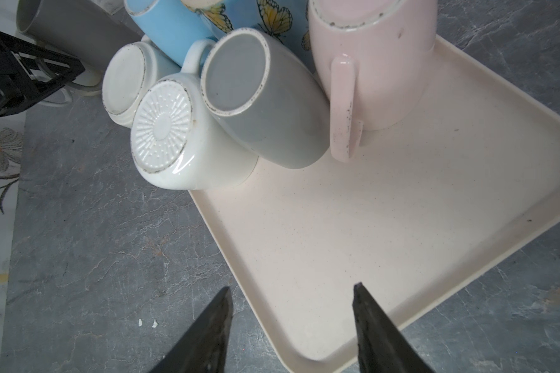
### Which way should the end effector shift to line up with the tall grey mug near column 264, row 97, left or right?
I'd say left.

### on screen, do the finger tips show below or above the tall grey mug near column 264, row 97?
In the picture, the finger tips are below the tall grey mug near column 264, row 97.

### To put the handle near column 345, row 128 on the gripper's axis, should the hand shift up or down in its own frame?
Move up.

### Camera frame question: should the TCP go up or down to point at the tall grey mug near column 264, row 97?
Looks like up.

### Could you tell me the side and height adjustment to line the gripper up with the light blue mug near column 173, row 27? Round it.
You'd go 10 cm left and 12 cm up.

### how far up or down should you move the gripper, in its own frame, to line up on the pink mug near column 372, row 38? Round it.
Go 10 cm up.

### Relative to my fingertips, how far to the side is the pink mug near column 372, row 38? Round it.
Close to 4 cm right.

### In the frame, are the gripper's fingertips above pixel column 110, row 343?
Yes.

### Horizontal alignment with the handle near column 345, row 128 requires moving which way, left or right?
Right, that's it.

